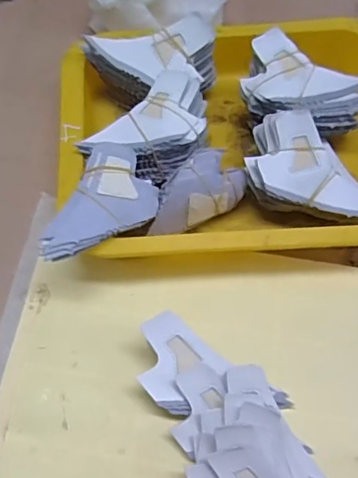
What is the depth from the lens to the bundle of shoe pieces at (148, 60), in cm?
39.7
